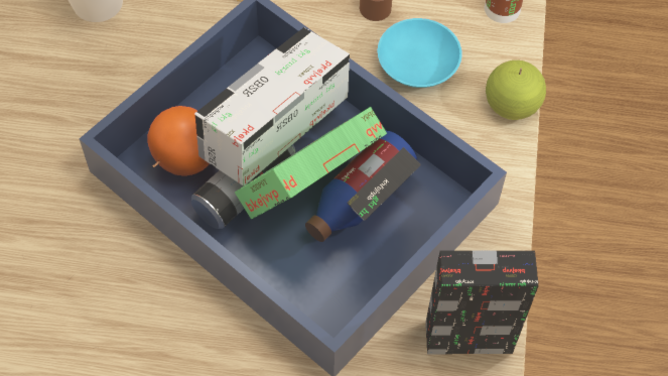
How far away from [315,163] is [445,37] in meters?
0.320

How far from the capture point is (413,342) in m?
1.339

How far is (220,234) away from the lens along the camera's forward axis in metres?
1.402

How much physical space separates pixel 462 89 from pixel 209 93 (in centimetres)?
32.4

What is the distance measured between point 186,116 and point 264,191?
150 millimetres

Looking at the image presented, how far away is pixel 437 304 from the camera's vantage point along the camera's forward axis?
121.7 cm

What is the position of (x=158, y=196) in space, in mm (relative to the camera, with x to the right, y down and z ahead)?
(-199, 9, 1344)

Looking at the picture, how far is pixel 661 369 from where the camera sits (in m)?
2.271

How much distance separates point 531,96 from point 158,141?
0.453m

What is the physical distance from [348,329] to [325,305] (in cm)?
9.6

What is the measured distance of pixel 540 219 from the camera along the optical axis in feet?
7.982

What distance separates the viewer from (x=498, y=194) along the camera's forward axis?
55.07 inches

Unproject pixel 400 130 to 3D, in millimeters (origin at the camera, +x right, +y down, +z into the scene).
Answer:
(82, -71, 1453)

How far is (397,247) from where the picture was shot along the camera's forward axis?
54.97 inches

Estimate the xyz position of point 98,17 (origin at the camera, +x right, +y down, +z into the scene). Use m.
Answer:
(-0.309, -0.223, 1.550)

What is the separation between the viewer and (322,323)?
4.417 feet

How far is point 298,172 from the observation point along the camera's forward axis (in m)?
1.301
